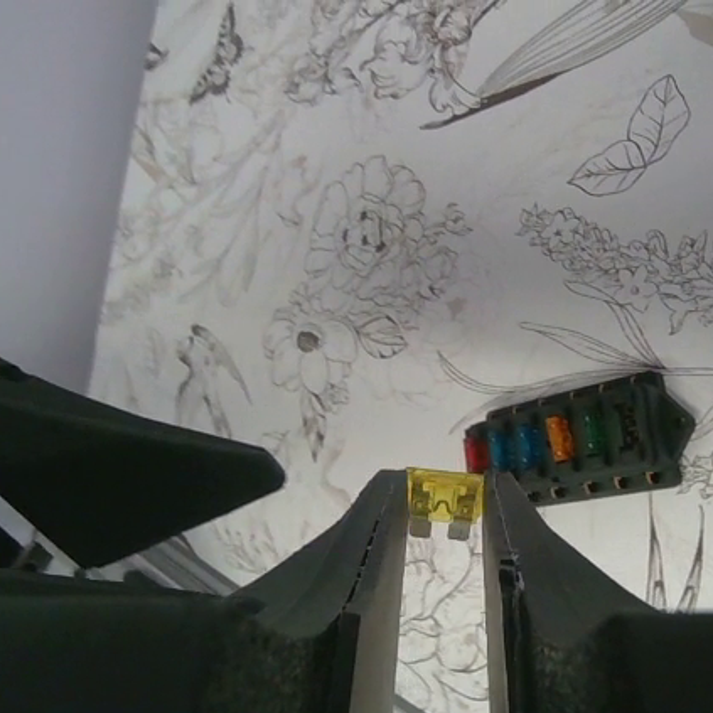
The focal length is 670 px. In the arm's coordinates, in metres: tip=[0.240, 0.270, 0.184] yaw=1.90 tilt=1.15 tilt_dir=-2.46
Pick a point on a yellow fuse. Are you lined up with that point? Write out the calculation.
Yellow fuse: pixel (440, 496)
Where the gripper would land, going straight down: (692, 496)
Gap right in the image: about 0.006 m, ignoring height (the point only appears left of the landing spot because of the viewpoint)
Gap up in the image: about -0.002 m
Image right, in the arm's axes = (cos(yaw), sin(yaw)) = (cos(1.90), sin(1.90)) = (-0.323, 0.946)
Image up, in the arm's axes = (-sin(yaw), cos(yaw)) = (-0.946, -0.323)
Move = gap right * image right + gap up * image up = 0.006 * (-0.323, 0.946) + (-0.002) * (-0.946, -0.323) = (0.000, 0.006) m
Target = tip + move = (0.240, 0.270) + (0.000, 0.006) = (0.240, 0.276) m
Distance to move = sqrt(0.000^2 + 0.006^2) = 0.006 m
Lined up (within 0.02 m)? 0.006 < 0.02, so yes
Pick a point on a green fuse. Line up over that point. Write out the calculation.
Green fuse: pixel (594, 425)
Where the gripper would land, going straight down: (692, 496)
Gap right in the image: about -0.028 m
Gap up in the image: about 0.030 m
Image right, in the arm's axes = (cos(yaw), sin(yaw)) = (cos(1.90), sin(1.90)) = (-0.323, 0.946)
Image up, in the arm's axes = (-sin(yaw), cos(yaw)) = (-0.946, -0.323)
Move = gap right * image right + gap up * image up = -0.028 * (-0.323, 0.946) + 0.030 * (-0.946, -0.323) = (-0.019, -0.036) m
Target = tip + move = (0.240, 0.270) + (-0.019, -0.036) = (0.221, 0.234) m
Distance to move = sqrt((-0.019)^2 + (-0.036)^2) = 0.041 m
Lined up before moving (within 0.02 m)? 0.041 >= 0.02, so no
